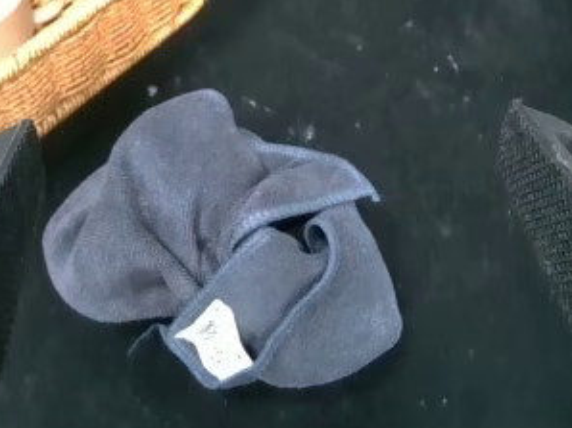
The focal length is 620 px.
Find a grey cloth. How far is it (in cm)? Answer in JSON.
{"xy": [214, 217], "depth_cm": 25.9}
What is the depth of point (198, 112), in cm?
27.9
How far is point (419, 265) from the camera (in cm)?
31.1
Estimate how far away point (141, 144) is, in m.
0.268
